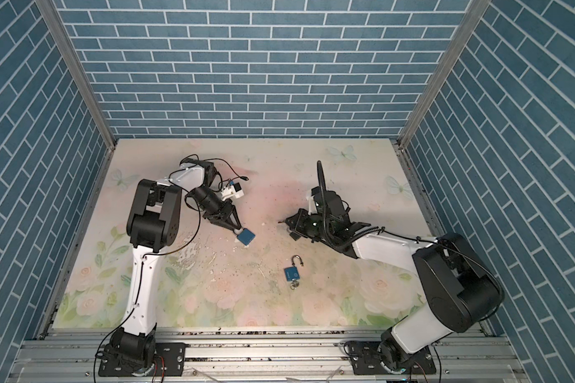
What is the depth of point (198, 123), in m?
1.207
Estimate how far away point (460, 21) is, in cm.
90.5
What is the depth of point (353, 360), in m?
0.748
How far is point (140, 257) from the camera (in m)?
0.636
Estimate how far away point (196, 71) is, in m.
1.025
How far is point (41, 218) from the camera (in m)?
0.842
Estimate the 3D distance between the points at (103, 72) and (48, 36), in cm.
17.9
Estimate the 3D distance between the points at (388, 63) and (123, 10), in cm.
83.8
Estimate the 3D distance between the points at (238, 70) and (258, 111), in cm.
19.3
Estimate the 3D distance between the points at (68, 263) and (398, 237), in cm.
94.3
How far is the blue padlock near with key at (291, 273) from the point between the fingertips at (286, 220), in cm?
15.4
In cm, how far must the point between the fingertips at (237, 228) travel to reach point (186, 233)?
16.2
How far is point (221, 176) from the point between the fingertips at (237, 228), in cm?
17.3
